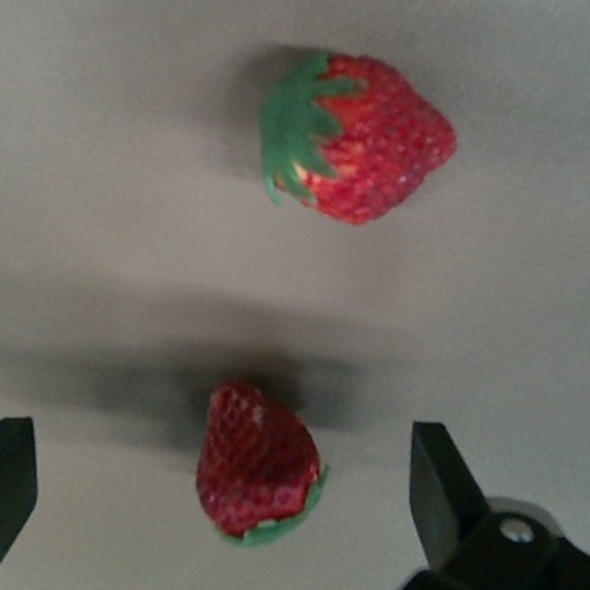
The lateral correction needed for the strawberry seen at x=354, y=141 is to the right.
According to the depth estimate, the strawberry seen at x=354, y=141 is 4.3 inches from the camera.
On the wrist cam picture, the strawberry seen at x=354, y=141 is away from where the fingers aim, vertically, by 3.0 inches up.
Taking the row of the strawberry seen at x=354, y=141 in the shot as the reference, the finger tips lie below it.
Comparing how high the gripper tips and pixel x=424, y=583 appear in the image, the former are higher.
